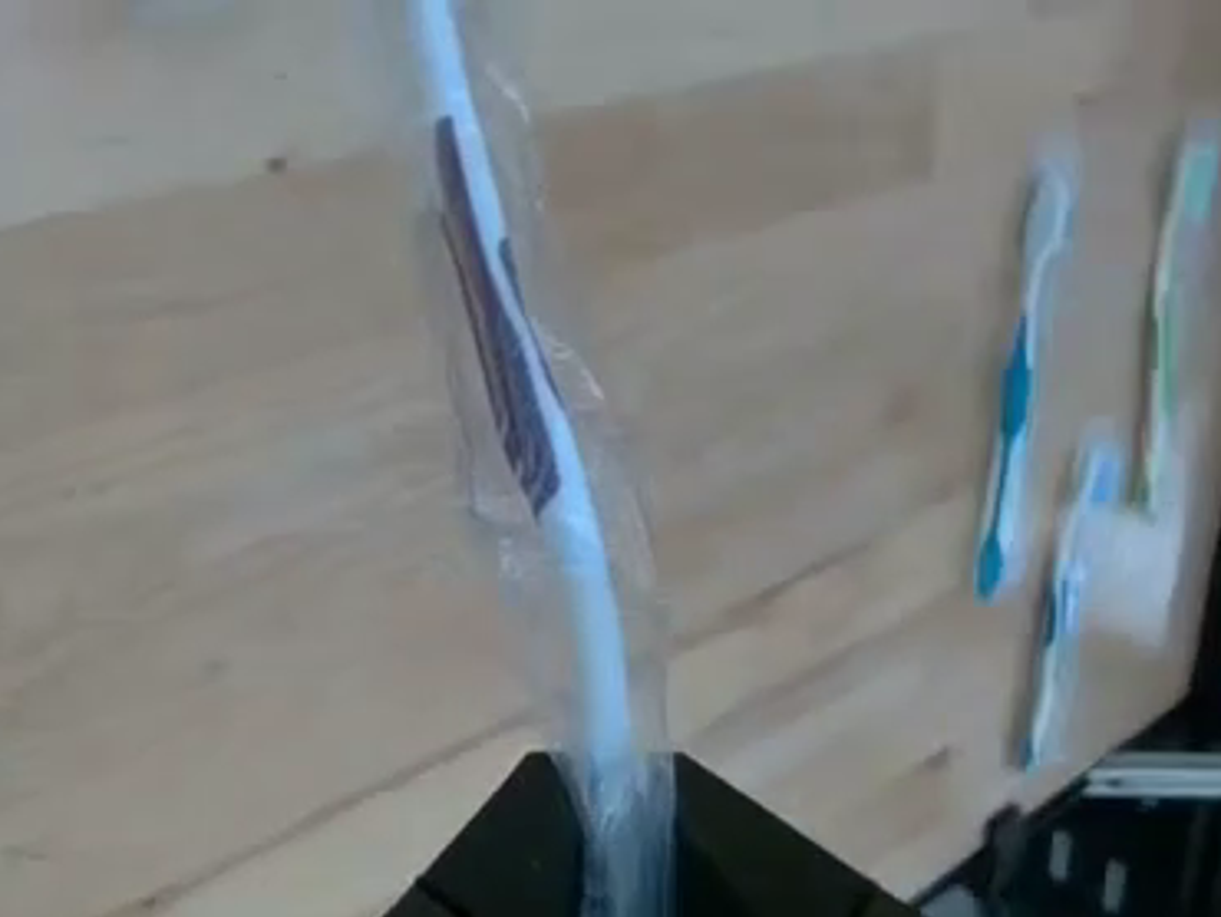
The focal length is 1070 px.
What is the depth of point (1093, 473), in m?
0.52
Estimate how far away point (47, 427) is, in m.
0.26
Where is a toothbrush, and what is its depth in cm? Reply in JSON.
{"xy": [1051, 212], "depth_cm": 43.8}
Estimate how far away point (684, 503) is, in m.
0.38
